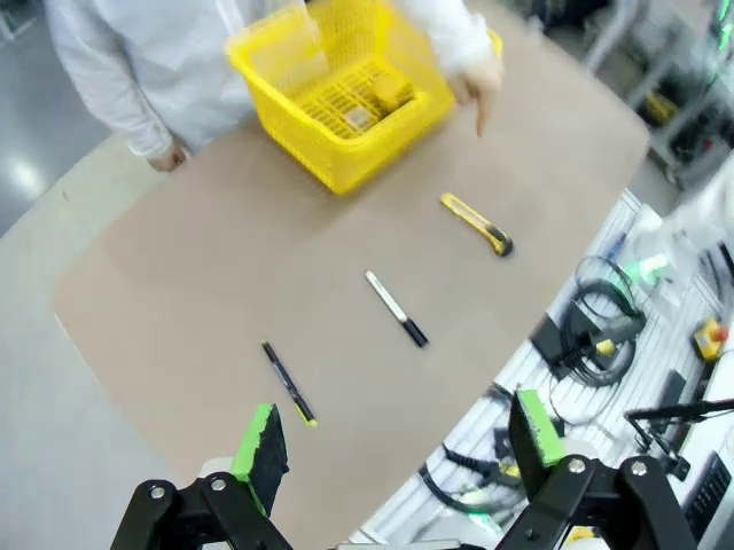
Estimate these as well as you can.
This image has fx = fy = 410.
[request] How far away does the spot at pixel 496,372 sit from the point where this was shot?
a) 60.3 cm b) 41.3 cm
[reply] a)
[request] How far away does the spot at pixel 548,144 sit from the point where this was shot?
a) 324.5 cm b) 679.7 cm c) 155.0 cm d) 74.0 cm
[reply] d)
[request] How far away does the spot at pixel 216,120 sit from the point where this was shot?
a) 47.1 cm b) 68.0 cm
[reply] b)
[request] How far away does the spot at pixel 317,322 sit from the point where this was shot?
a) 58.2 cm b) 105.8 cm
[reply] a)
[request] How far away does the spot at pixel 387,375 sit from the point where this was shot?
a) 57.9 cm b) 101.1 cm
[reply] a)
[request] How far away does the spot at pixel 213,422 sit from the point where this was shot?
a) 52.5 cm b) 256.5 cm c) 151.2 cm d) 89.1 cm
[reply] a)
